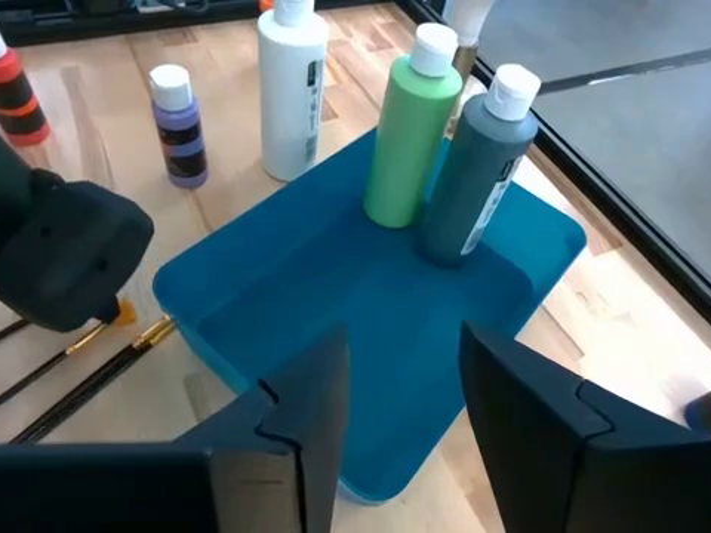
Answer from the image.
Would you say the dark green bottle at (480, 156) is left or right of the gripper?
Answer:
right
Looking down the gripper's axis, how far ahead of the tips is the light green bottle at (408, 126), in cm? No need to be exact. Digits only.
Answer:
25
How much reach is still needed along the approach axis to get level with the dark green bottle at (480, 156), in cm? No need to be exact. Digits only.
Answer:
22
